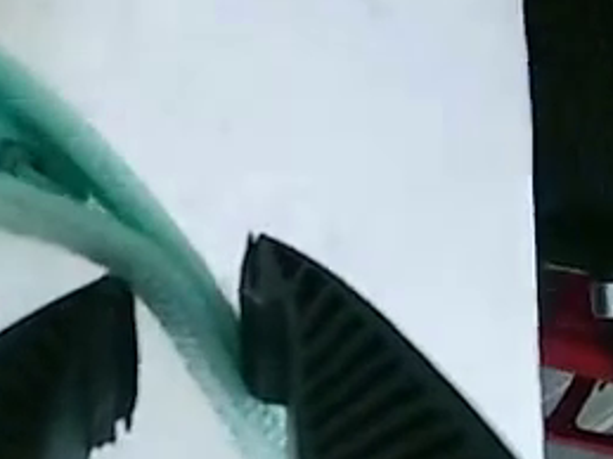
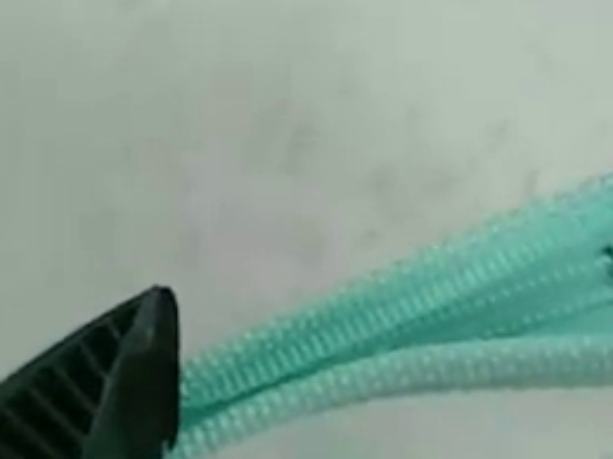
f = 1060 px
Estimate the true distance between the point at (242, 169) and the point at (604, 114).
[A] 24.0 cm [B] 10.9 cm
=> B
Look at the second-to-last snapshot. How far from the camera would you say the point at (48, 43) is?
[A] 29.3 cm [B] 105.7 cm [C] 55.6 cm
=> A
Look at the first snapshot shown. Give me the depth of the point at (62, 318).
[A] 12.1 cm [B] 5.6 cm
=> A
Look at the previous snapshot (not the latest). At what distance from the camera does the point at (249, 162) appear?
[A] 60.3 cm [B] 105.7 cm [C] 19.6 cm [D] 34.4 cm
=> D
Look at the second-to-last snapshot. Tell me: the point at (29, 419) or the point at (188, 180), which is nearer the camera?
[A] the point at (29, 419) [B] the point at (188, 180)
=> A
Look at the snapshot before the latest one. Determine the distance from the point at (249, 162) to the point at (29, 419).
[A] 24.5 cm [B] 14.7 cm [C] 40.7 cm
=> A
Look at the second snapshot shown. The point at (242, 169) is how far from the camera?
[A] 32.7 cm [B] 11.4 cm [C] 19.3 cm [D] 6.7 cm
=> A
